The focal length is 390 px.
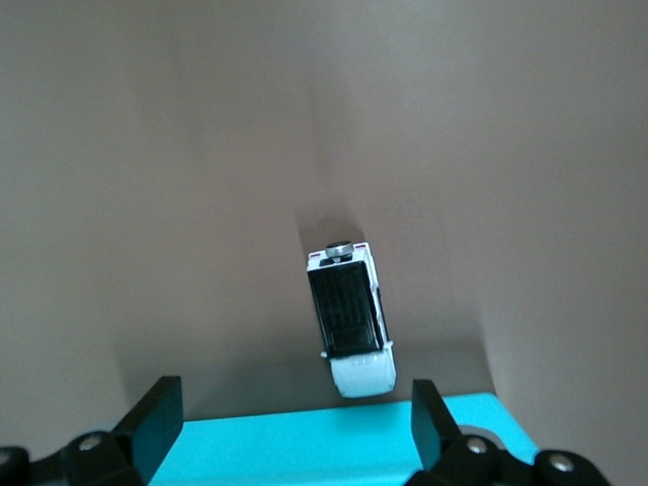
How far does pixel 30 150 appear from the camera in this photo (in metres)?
0.340

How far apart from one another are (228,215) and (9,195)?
8.03 inches

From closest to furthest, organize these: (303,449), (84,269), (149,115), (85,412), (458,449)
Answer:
1. (458,449)
2. (303,449)
3. (149,115)
4. (84,269)
5. (85,412)

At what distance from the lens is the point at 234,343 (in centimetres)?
35.2

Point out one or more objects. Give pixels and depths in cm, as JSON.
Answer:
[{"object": "jeep", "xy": [351, 320], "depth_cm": 29.0}]

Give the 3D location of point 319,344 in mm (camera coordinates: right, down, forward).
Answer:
(-6, 88, 344)

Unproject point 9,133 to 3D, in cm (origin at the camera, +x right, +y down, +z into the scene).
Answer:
(-27.7, -9.8, 34.0)

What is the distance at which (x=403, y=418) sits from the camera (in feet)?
1.016

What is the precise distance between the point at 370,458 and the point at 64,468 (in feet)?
0.685

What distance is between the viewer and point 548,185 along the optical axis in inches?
11.95

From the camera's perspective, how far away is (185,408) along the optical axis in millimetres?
368

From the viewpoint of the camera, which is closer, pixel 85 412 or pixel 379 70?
pixel 379 70

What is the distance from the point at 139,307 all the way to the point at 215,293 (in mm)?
75

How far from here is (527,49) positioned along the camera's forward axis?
289 millimetres

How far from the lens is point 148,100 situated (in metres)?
0.323

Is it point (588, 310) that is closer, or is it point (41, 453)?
point (588, 310)

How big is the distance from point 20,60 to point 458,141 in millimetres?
368

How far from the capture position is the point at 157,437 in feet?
0.418
